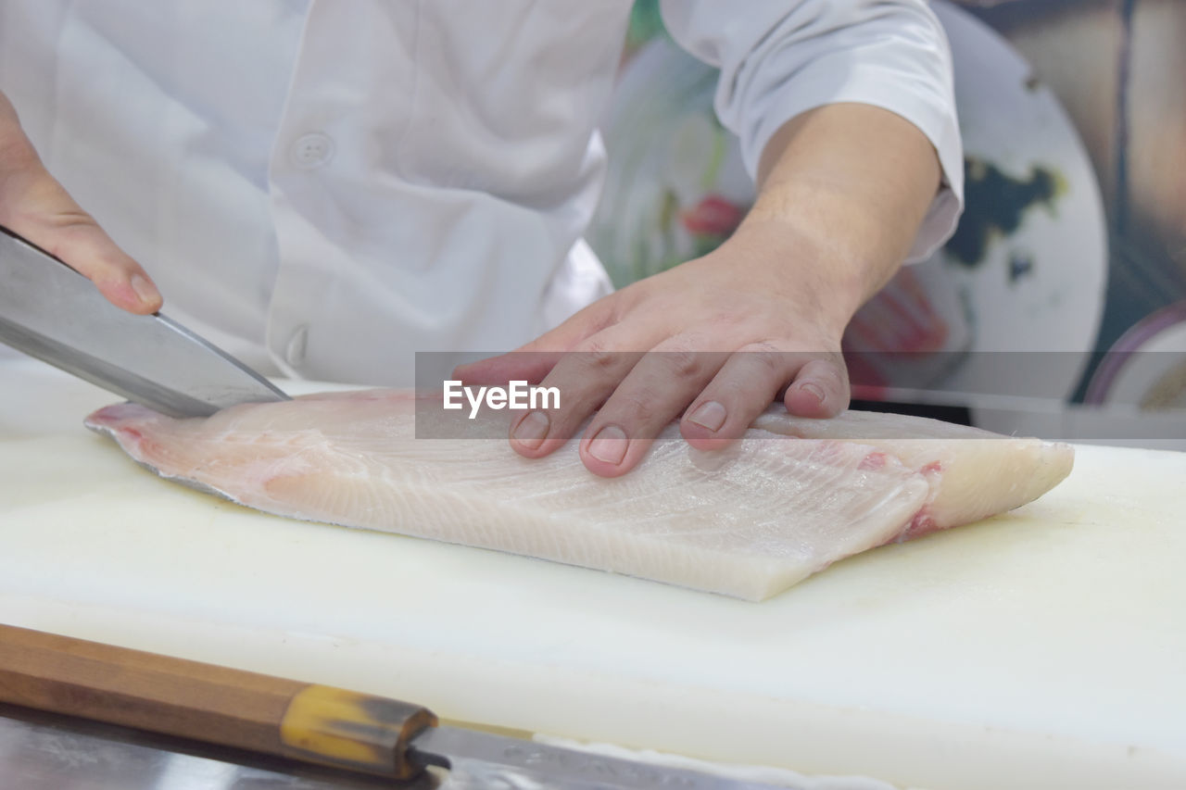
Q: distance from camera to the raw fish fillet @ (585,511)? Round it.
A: Estimated at 22 inches.
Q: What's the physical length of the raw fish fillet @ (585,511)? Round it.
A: Looks like 16 inches.
